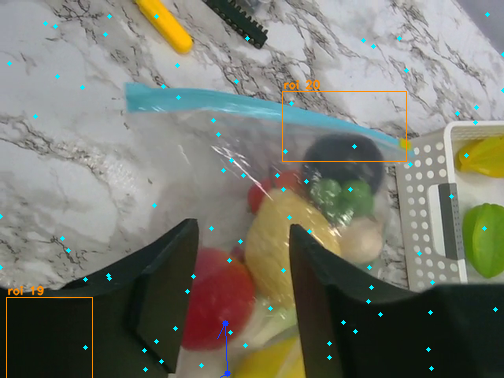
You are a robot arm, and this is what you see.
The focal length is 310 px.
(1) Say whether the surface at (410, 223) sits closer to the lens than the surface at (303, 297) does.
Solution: no
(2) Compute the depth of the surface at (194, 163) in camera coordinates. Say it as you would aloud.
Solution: two hundred ninety-nine millimetres
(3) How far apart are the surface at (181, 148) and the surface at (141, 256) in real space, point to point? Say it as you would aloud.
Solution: two hundred ten millimetres
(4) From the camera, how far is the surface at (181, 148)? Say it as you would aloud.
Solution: two hundred ninety-five millimetres
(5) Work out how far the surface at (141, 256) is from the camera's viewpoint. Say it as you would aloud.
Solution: ninety-eight millimetres
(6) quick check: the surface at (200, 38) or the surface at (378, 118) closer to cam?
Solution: the surface at (200, 38)
